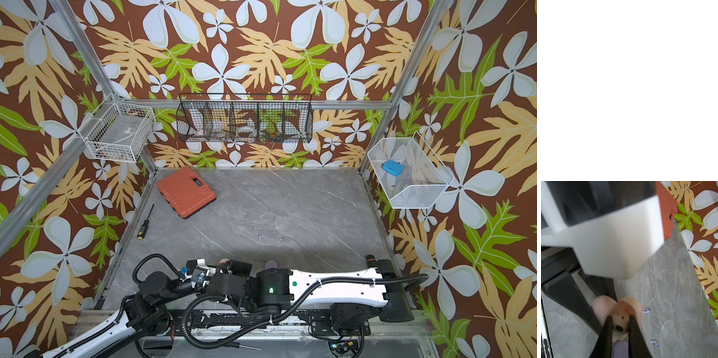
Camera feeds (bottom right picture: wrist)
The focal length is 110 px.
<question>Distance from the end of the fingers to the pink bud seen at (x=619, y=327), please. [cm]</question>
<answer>0.4</answer>
